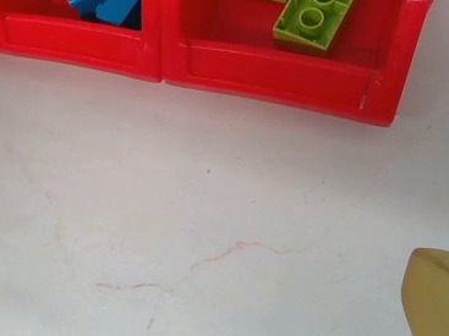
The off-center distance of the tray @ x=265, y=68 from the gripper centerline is 4.8 centimetres right.
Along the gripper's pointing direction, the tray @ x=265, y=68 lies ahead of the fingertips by 15.6 centimetres.
